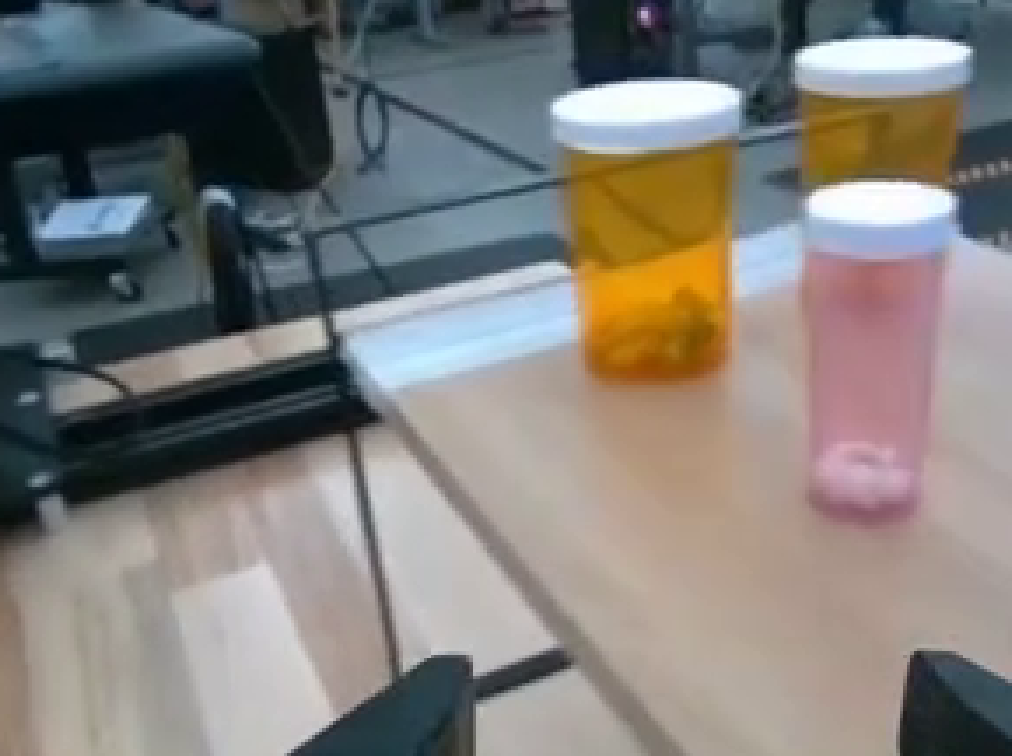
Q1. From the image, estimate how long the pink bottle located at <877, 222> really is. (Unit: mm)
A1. 65 mm

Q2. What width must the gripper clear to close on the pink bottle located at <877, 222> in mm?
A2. 24 mm

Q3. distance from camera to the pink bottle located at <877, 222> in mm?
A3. 200 mm

